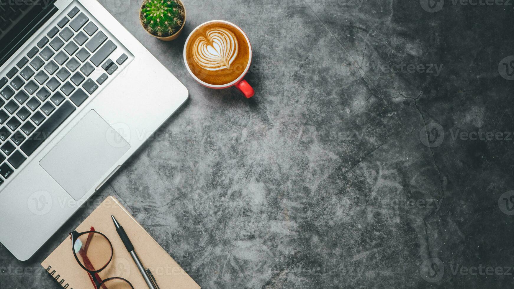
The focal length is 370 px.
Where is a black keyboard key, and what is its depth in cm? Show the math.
Position in the image: (47, 128)
Edge pixels: (24, 152), (72, 104)
Size in the image = √((72 - 24)² + (152 - 104)²) = 68 px
Physical size ≈ 9.3 cm
Depth = focal length · physical size / size in the image = 370 · 9.3 / 68 = 50.6 cm
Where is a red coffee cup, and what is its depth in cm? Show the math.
Position in the image: (235, 83)
Edge pixels: (193, 30), (252, 96)
Size in the image = √((252 - 193)² + (96 - 30)²) = 89 px
Physical size ≈ 12.7 cm
Depth = focal length · physical size / size in the image = 370 · 12.7 / 89 = 52.8 cm
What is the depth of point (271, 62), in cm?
57.7
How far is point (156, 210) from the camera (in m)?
0.57
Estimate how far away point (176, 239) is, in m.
0.56
